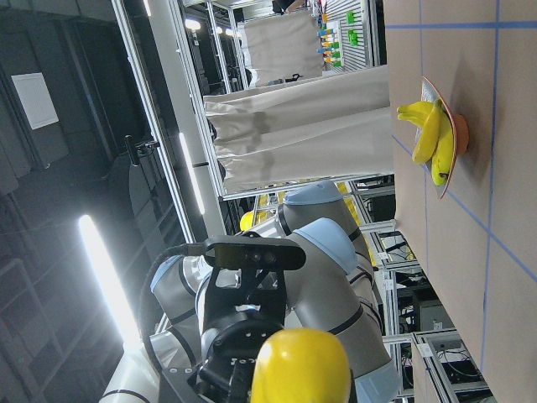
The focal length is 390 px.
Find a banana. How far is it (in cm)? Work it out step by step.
Position in the image: (425, 146)
Edge pixels: (419, 163), (442, 103)
Apparent size = √((442 - 419)² + (163 - 103)²) = 64 px
True size ≈ 14.5 cm
Distance = focal length × true size / apparent size = 390 × 14.5 / 64 = 88.4 cm
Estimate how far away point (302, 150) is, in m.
2.065
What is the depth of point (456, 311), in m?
1.111
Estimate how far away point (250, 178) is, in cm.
218.0
